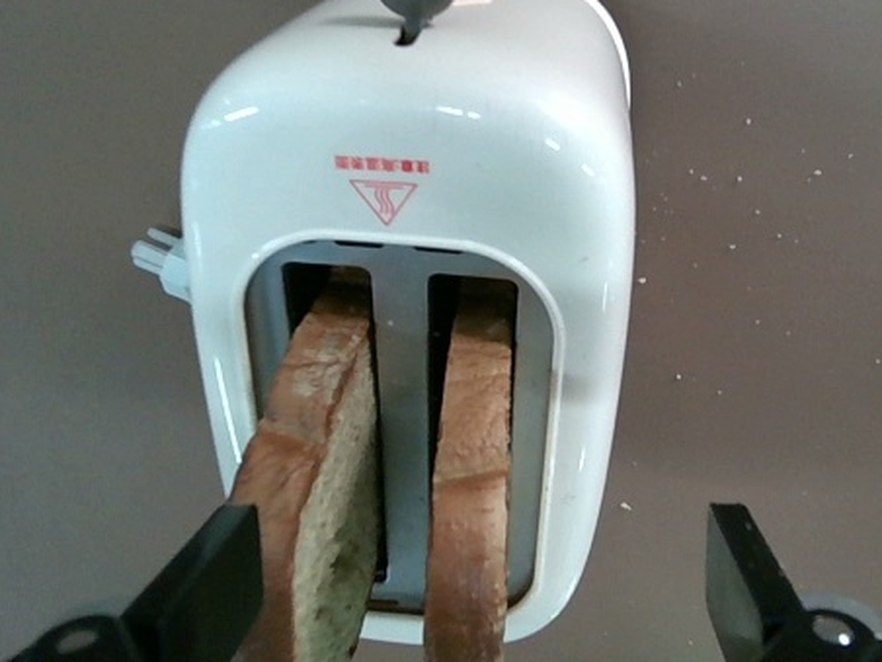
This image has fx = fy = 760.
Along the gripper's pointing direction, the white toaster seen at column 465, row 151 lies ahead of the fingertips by 1.2 in.
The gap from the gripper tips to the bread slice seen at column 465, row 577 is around 0.7 in.
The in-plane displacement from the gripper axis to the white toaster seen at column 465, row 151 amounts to 0.3 in left and 3.1 in up.
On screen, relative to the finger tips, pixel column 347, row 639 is lower.
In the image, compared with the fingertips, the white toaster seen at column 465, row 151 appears higher.
